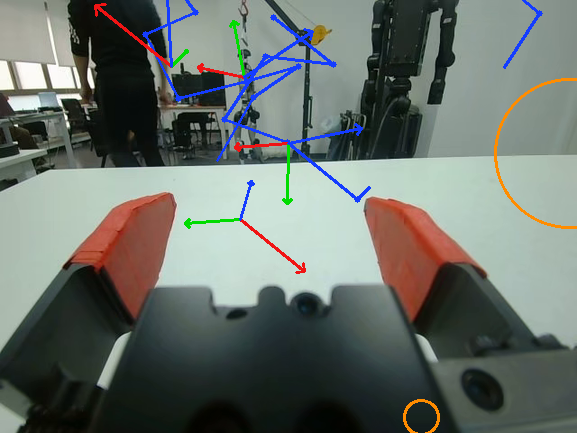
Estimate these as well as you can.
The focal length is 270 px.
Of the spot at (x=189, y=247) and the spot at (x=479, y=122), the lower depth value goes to the spot at (x=189, y=247).
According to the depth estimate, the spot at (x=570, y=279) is 0.27m from the camera.
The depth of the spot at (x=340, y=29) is 2.53m.
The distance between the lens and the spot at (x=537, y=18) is 1.78m.
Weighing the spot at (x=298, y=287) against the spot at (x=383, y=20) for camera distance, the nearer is the spot at (x=298, y=287).
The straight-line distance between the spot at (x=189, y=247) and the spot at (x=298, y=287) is 0.14m.
